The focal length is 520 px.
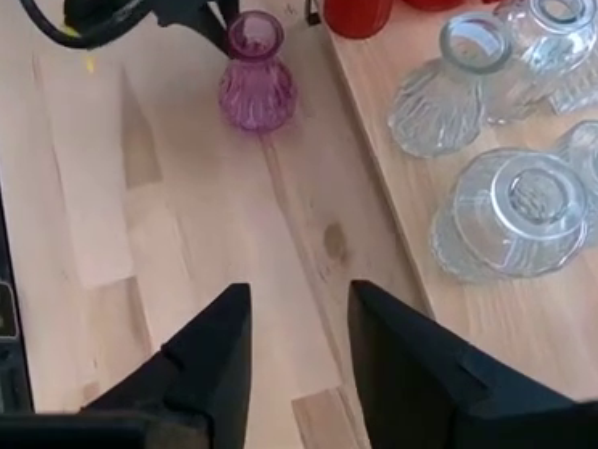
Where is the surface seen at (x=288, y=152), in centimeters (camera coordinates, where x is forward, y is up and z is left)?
(42.7, 5.9, 1.0)

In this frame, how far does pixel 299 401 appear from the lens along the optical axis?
0.379 m

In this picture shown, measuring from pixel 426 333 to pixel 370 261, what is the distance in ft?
1.070

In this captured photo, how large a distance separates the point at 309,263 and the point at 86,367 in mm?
186

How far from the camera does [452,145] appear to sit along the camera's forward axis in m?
0.354

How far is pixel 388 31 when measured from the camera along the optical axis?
16.01 inches

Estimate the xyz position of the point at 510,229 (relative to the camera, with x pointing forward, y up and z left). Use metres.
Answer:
(0.272, -0.002, -0.105)

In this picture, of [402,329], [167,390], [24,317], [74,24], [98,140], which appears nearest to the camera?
[167,390]

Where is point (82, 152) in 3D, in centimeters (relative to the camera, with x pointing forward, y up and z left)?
(42.1, 6.1, 18.2)

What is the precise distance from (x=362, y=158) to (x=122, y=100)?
0.685 ft

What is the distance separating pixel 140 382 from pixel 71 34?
343 mm

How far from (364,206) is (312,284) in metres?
0.074

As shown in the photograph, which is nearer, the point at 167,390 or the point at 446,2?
the point at 167,390

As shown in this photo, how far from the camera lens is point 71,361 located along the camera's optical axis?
379 millimetres

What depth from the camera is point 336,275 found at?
0.403 metres

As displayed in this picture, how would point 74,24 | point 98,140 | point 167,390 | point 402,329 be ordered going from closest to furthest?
point 167,390, point 402,329, point 74,24, point 98,140

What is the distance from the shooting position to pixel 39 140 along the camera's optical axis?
0.422 m

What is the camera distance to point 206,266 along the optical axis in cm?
40.1

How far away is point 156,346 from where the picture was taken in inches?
15.12

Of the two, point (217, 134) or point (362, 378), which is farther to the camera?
point (217, 134)

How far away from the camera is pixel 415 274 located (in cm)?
40.5

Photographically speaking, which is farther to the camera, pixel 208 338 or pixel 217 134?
pixel 217 134
